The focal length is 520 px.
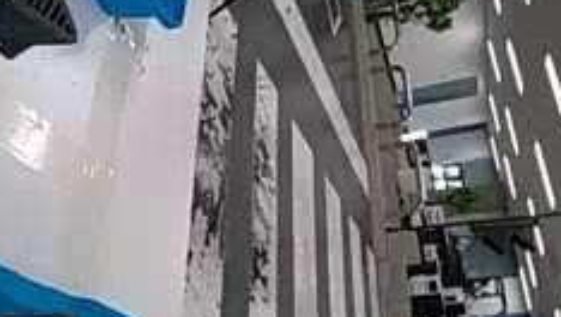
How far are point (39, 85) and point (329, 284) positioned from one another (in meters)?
4.082

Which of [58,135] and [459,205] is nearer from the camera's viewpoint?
[58,135]

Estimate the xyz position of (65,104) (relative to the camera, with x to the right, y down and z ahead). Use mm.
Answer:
(-197, -49, 470)

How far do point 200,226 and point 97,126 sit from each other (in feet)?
6.068

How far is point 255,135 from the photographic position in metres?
3.224

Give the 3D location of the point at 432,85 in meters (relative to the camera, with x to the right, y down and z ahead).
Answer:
(2.310, -1.111, 8.059)

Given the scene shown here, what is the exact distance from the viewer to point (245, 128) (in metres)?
3.093

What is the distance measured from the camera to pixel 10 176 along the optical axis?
1.293ft

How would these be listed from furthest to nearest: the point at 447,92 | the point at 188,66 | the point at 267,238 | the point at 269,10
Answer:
the point at 447,92, the point at 269,10, the point at 267,238, the point at 188,66

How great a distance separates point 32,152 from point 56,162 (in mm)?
28

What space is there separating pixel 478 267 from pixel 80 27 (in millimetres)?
9848

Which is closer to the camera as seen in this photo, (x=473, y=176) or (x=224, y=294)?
(x=224, y=294)

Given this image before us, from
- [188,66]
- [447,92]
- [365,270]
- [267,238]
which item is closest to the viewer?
[188,66]

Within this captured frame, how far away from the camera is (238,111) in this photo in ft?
9.927

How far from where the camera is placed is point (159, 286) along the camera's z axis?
0.563 m

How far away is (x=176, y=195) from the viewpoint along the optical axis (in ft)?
2.082

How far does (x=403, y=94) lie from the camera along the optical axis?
8.144 meters

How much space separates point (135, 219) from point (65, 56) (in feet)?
0.584

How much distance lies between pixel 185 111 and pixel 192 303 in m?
1.604

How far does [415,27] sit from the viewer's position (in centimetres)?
798.2

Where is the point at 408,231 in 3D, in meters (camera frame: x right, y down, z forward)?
(1.734, 0.999, 7.115)

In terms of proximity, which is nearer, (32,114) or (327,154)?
(32,114)

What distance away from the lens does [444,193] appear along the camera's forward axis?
8150 mm
